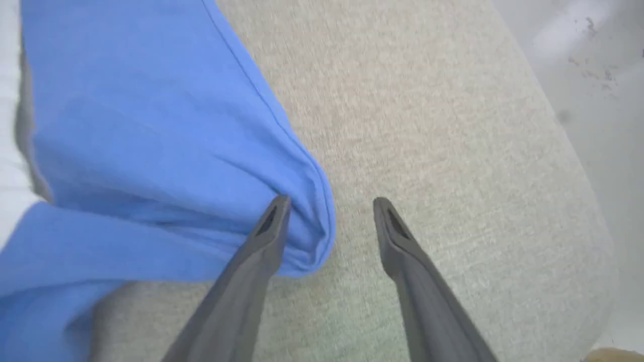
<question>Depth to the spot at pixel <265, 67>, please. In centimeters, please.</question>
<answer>Approx. 16 centimeters.</answer>
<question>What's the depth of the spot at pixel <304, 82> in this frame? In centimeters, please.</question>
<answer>Approx. 16 centimeters.</answer>
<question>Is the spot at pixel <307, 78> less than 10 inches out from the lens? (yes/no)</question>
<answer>Yes.</answer>
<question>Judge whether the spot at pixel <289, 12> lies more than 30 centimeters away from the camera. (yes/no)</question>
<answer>No.</answer>
